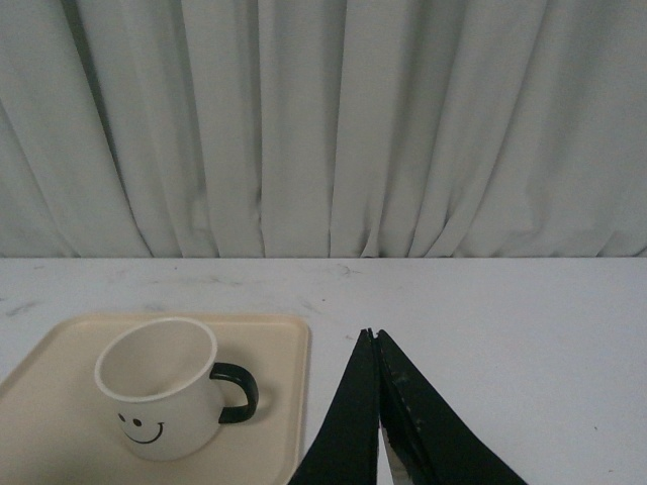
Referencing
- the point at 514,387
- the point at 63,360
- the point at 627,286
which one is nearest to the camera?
the point at 514,387

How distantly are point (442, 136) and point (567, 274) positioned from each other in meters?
0.293

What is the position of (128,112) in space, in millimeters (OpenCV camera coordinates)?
(-239, -165, 490)

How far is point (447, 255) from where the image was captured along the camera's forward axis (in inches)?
24.36

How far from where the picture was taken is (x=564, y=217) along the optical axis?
567mm

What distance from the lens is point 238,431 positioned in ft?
1.189

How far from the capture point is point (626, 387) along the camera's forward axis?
41.1cm

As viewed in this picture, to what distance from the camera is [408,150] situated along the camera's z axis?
1.688 feet

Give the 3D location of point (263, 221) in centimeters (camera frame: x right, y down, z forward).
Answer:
(-8.7, -3.7, 57.6)

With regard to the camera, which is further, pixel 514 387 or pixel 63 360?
pixel 63 360

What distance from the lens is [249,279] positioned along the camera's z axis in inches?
22.82

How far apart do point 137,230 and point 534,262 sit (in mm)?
603

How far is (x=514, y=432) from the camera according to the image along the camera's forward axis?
1.202 feet

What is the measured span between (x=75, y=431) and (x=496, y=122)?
1.788ft

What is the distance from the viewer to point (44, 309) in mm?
527

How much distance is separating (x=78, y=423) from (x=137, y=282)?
9.33 inches

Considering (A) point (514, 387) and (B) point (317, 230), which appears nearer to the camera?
(A) point (514, 387)

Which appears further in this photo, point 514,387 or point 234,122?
point 234,122

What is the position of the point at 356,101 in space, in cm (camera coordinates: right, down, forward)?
(3.7, -16.8, 46.3)

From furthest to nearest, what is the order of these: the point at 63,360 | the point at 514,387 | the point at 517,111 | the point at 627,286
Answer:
the point at 627,286 > the point at 517,111 > the point at 63,360 > the point at 514,387

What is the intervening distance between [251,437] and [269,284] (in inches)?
9.51

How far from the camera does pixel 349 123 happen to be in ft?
1.573

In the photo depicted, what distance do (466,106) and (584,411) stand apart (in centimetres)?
34.3
